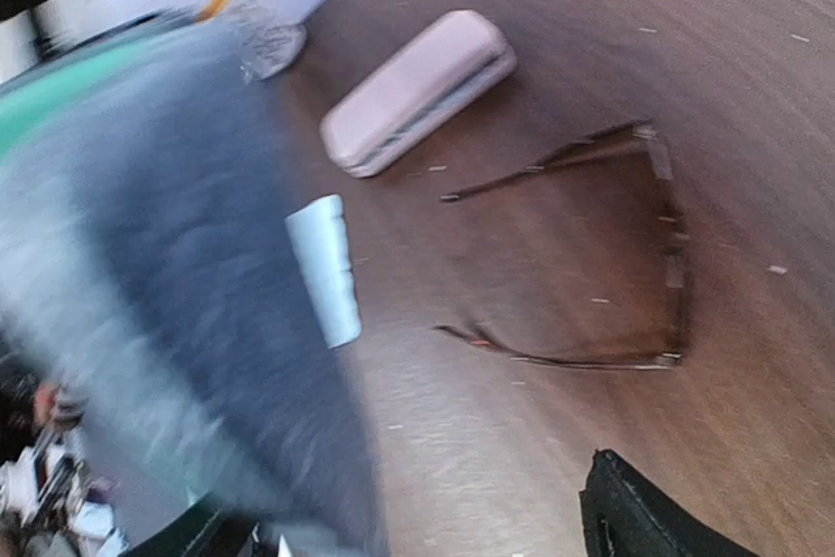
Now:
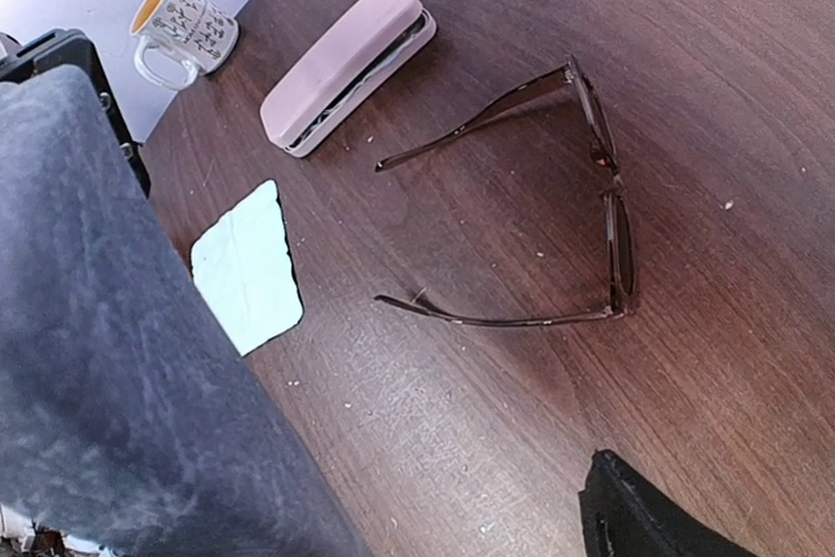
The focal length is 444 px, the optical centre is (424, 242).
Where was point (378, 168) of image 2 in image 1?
[444, 199]
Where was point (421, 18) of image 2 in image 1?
[502, 54]
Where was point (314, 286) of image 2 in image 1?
[370, 307]
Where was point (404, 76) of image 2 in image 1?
[475, 108]
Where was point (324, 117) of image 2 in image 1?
[394, 140]
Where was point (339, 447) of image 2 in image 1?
[381, 466]
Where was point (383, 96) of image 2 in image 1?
[455, 125]
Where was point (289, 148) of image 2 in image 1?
[354, 167]
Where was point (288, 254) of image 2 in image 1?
[349, 271]
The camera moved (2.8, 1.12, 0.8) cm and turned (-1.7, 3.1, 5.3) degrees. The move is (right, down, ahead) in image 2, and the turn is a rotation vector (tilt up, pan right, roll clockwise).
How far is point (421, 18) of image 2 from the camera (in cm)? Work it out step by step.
In image 1: (502, 54)
Lens distortion: too large to triangulate
Depth ~ 31.7 cm
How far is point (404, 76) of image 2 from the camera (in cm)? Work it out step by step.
In image 1: (475, 108)
Lens distortion: too large to triangulate
Depth ~ 33.2 cm
